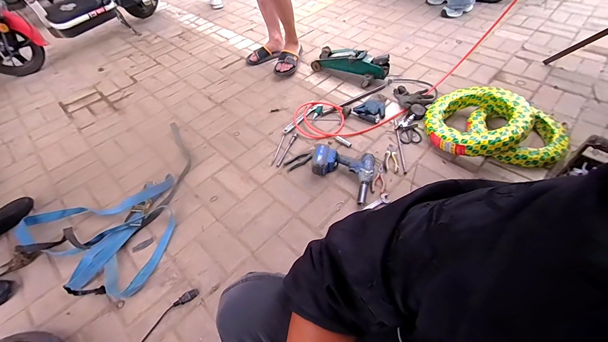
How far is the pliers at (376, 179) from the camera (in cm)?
110.2
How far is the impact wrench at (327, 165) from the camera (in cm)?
107.1
